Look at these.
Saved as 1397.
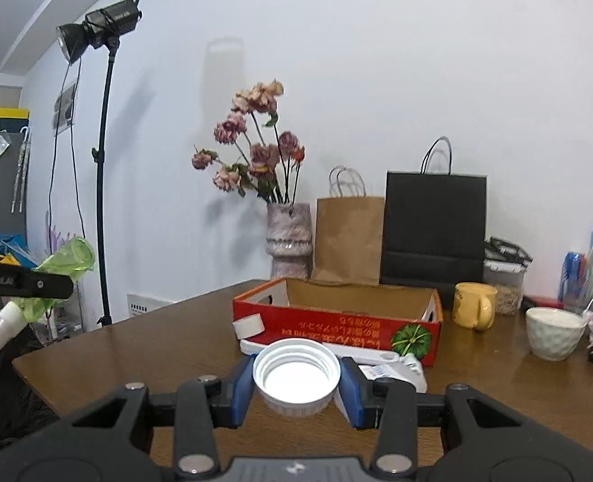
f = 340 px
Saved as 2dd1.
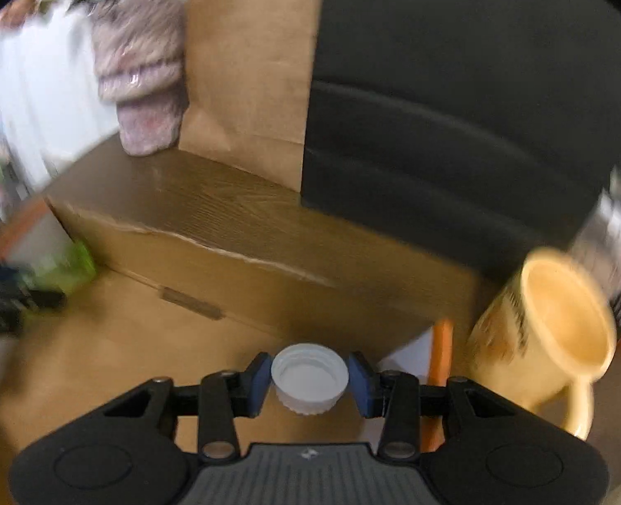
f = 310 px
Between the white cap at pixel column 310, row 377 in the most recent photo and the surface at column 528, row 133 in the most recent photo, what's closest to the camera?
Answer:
white cap at pixel column 310, row 377 in the most recent photo
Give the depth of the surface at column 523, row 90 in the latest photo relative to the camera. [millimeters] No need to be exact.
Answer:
153
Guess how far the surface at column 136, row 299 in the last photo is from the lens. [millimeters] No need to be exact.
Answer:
198
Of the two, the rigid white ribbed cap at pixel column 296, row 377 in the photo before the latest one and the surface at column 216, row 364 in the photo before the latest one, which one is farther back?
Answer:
surface at column 216, row 364 in the photo before the latest one
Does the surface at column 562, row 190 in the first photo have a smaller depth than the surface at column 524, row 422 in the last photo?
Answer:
no
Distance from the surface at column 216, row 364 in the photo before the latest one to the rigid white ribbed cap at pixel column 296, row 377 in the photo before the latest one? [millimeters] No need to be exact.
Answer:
364
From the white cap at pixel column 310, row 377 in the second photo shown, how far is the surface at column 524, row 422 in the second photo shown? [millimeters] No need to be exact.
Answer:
93
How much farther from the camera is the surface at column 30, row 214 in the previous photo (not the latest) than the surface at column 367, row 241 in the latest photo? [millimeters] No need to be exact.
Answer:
1847
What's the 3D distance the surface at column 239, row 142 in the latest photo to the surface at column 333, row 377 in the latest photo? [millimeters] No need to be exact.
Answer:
287
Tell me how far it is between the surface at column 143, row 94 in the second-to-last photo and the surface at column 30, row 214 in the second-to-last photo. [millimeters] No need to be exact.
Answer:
1684
